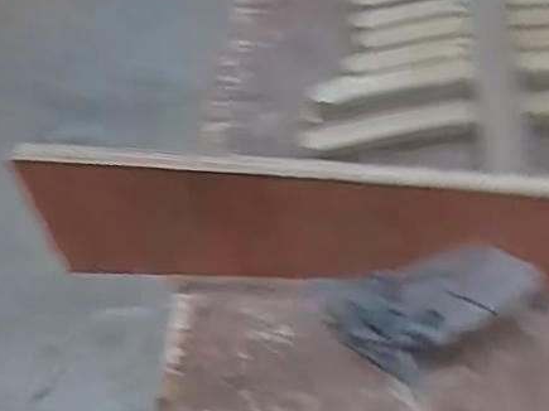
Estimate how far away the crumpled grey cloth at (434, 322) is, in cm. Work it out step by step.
Edges: (361, 357), (500, 250)
True span: about 16.3 cm
Span in pixels = sqrt((500 - 361)^2 + (357 - 250)^2) = 175 px
Focal length: about 710 px
Distance from the camera = focal length * true span / span in pixels = 710 * 16.3 / 175 = 66.1 cm
